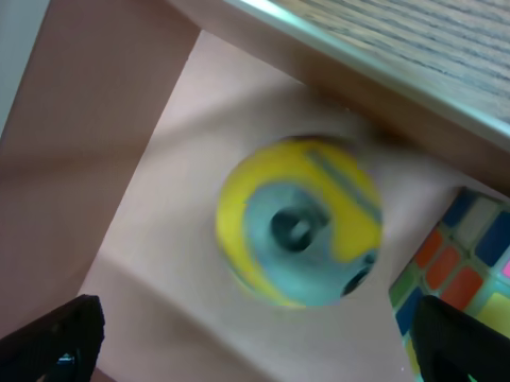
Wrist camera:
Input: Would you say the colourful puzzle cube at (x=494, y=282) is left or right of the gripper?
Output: right
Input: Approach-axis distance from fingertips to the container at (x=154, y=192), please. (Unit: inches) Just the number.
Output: 3.3
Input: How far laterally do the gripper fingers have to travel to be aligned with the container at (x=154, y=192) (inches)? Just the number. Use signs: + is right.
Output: -1.9
